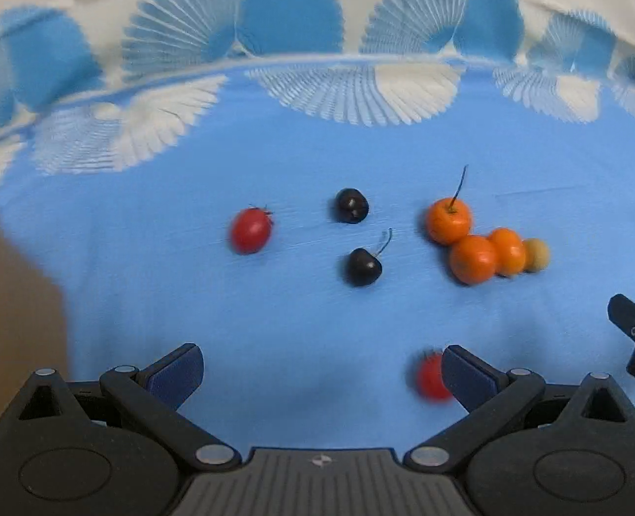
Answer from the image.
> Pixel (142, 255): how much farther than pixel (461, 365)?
roughly 5.9 inches
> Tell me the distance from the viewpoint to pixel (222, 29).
roughly 13.8 inches
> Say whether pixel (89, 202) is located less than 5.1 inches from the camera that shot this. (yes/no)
no
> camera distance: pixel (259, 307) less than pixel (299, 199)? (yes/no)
yes
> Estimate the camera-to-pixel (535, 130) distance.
roughly 14.6 inches
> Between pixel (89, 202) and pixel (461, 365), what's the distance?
roughly 12.9 inches
